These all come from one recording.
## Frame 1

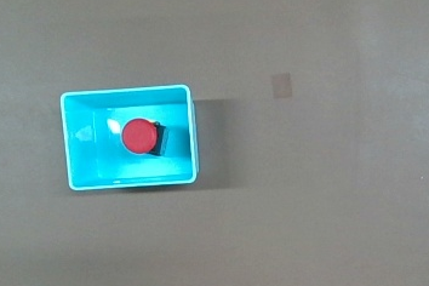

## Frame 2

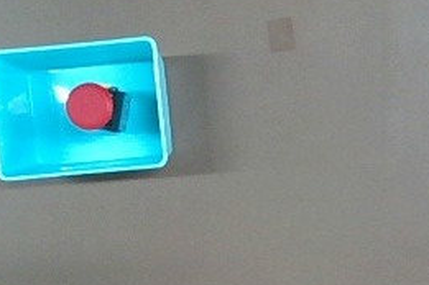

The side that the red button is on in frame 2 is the left.
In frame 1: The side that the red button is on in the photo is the left.
